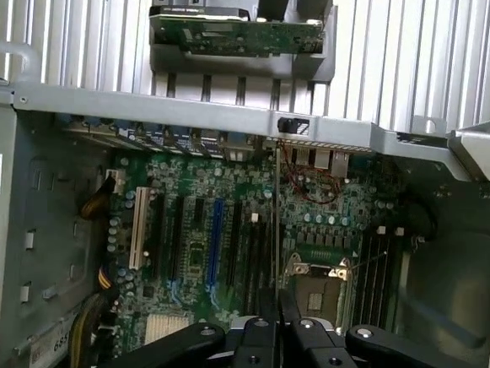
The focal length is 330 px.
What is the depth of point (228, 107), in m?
0.207
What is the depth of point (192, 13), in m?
0.292
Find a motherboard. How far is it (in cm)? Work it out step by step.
Position in the image: (196, 229)
Edges: (107, 254), (362, 247)
Apparent span = sqrt((362 - 107)**2 + (254 - 247)**2) = 255 px
Physical span ~ 27.9 cm
Depth = focal length * physical span / apparent span = 330 * 27.9 / 255 = 36.1 cm
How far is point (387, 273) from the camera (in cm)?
36.9
